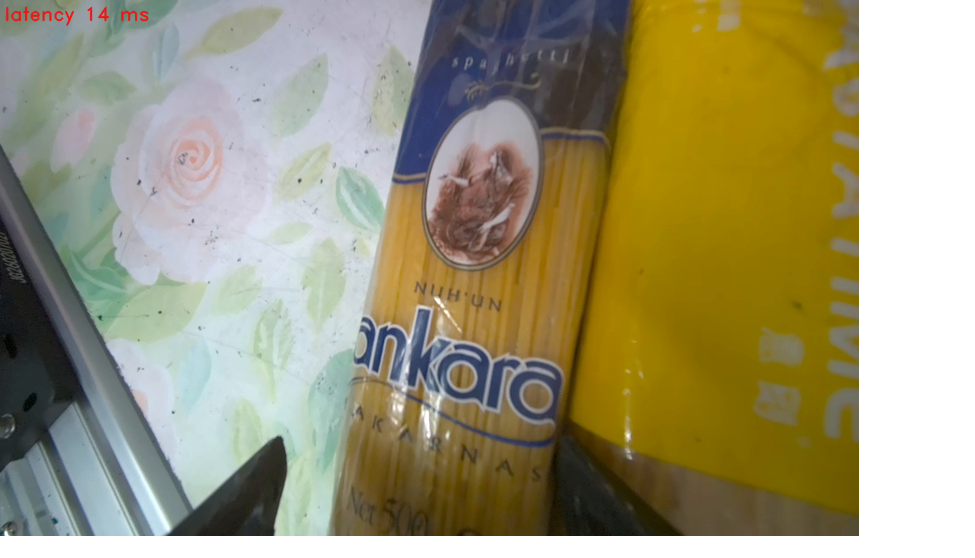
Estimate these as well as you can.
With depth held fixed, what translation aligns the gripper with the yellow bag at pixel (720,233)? 8.5 centimetres right and 6.2 centimetres up in the gripper's frame.
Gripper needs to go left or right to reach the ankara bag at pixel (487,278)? For the ankara bag at pixel (487,278), it's right.
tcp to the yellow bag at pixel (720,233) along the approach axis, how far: About 1.9 centimetres along the axis.
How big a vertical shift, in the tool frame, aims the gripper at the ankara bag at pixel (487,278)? It's 4.7 centimetres up.
